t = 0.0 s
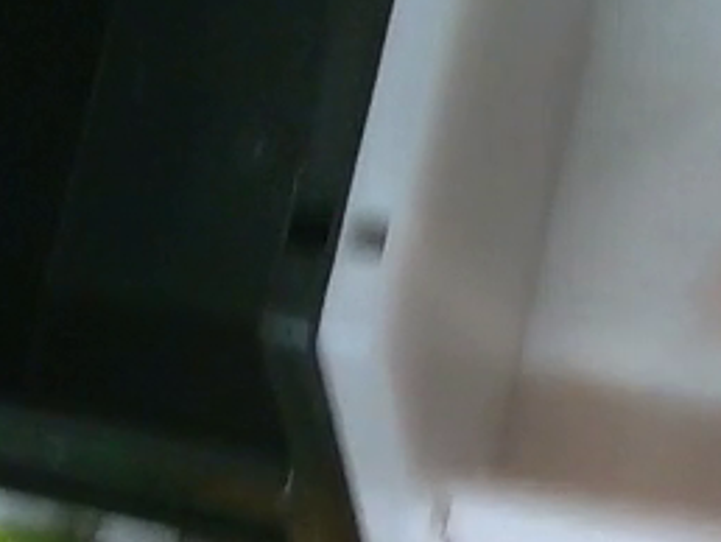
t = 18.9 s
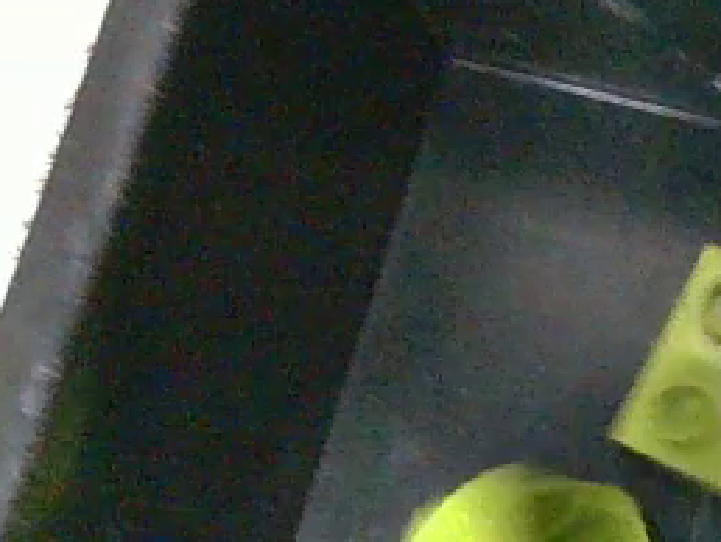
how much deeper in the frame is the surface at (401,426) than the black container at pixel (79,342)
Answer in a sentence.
Along the optical axis, the surface at (401,426) is offset behind the black container at pixel (79,342) by 63 millimetres.
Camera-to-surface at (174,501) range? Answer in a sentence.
Seen from the camera, the surface at (174,501) lies at a depth of 141 millimetres.
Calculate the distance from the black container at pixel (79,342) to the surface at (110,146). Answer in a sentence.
The direct distance between the black container at pixel (79,342) and the surface at (110,146) works out to 20 millimetres.
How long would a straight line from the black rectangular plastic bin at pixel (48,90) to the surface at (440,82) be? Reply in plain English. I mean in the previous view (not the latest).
Straight-line distance, the black rectangular plastic bin at pixel (48,90) to the surface at (440,82): 133 millimetres.
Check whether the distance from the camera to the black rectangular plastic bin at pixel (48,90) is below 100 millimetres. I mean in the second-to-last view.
nope
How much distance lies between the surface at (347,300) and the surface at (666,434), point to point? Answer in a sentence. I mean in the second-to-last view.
The surface at (666,434) lies at a distance from the surface at (347,300) of about 86 millimetres.
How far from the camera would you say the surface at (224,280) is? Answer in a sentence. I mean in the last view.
Seen from the camera, the surface at (224,280) lies at a depth of 140 millimetres.
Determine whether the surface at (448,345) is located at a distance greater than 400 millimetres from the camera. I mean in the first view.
nope
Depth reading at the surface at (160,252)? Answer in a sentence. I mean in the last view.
The camera sees the surface at (160,252) at a depth of 126 millimetres.
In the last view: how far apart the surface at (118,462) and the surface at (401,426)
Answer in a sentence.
The surface at (118,462) and the surface at (401,426) sit about 62 millimetres from each other.
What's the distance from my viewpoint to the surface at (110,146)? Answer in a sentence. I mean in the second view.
The surface at (110,146) sits 118 millimetres from the camera.
